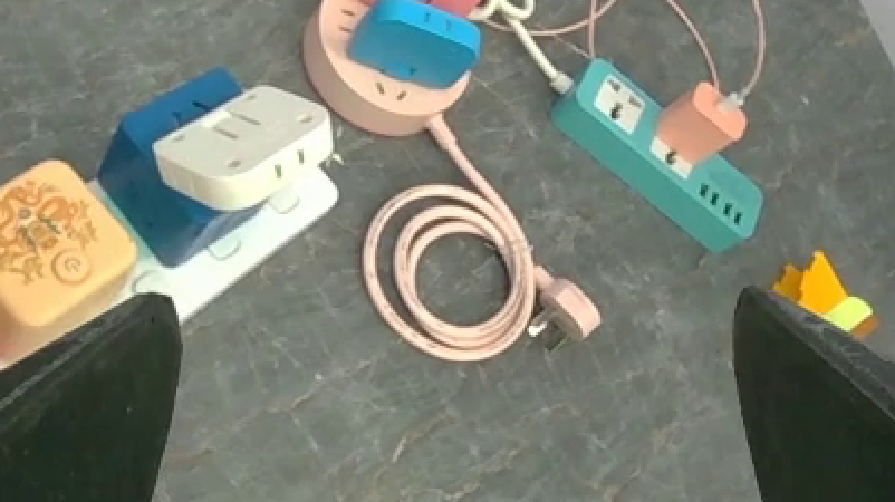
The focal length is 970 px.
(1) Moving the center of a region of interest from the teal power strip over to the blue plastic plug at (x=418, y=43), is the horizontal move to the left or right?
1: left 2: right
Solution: 1: left
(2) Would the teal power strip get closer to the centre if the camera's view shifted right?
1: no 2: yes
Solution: 2: yes
